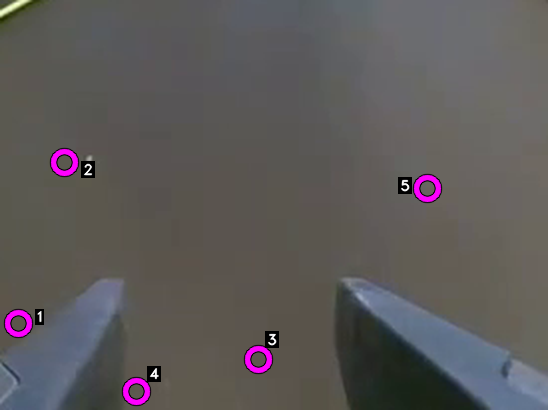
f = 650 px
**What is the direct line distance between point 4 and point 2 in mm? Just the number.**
158

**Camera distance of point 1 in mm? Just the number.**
390

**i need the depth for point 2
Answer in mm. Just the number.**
422

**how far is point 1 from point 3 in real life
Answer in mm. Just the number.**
151

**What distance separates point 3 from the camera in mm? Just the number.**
376

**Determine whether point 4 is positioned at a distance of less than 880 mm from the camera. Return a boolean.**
True

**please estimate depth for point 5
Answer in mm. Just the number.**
401

